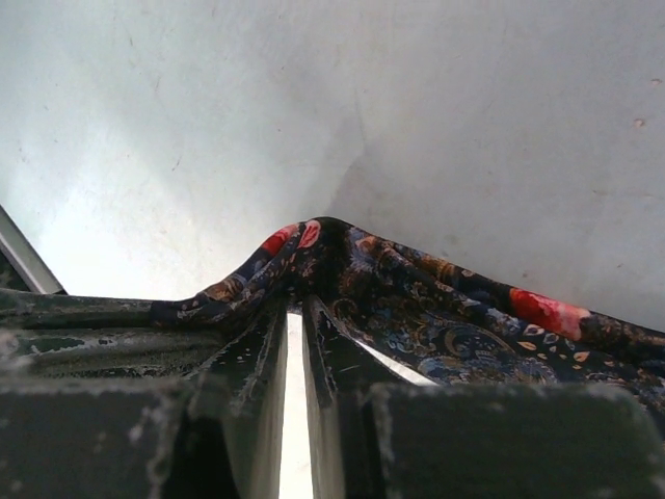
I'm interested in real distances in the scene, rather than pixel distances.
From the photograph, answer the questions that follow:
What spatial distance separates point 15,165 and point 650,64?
270 mm

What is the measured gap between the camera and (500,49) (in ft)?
0.361

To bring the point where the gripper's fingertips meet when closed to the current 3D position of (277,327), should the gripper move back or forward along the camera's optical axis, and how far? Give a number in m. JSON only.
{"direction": "back", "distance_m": 0.036}

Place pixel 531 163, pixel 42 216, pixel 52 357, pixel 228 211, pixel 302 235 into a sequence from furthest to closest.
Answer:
pixel 42 216 → pixel 228 211 → pixel 302 235 → pixel 531 163 → pixel 52 357

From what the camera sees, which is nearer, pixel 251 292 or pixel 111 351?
pixel 111 351

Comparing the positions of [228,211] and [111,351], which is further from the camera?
[228,211]

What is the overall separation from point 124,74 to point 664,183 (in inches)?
6.97

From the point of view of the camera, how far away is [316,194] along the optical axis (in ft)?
0.475

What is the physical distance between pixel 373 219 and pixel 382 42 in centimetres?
5.0

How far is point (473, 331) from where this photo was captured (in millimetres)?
124

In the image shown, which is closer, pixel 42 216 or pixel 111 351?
pixel 111 351

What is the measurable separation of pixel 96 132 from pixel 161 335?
13.4 centimetres

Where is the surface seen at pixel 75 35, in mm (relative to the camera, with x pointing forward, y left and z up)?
(176, 107, 89)

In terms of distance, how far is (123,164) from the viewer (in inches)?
7.27

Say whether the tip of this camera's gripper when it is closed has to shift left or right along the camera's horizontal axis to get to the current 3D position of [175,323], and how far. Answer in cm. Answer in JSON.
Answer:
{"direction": "left", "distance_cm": 2.2}

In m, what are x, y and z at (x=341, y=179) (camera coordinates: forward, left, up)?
(0.139, -0.002, 0.022)

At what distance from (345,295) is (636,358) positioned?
0.239ft

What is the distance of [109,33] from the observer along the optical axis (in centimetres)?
16.7

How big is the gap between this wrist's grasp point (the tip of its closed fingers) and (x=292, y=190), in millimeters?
38

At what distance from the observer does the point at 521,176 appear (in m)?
0.116

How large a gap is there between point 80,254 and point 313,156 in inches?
5.89

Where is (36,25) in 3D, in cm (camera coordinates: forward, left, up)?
(18.6, 13.1, 9.9)

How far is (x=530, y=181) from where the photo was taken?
0.115 metres

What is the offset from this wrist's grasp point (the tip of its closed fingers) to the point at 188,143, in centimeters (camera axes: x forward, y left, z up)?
(1.5, 4.1, 5.8)

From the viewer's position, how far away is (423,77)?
0.120m

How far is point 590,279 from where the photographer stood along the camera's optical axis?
0.115 metres

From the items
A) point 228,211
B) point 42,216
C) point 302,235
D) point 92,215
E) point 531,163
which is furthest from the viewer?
point 42,216
